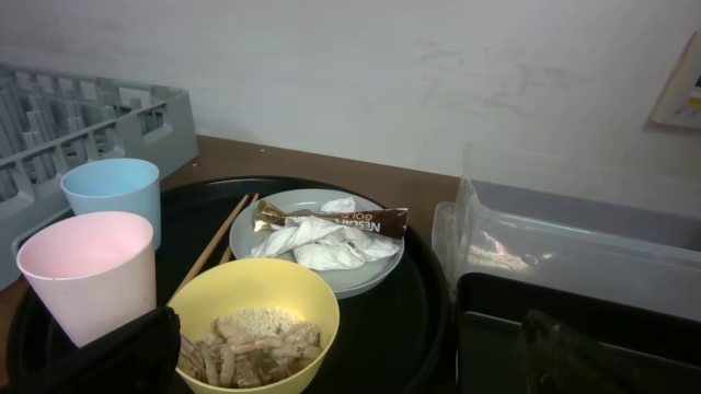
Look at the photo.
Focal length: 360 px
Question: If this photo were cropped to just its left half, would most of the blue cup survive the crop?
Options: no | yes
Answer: yes

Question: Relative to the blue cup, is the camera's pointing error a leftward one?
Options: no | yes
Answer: no

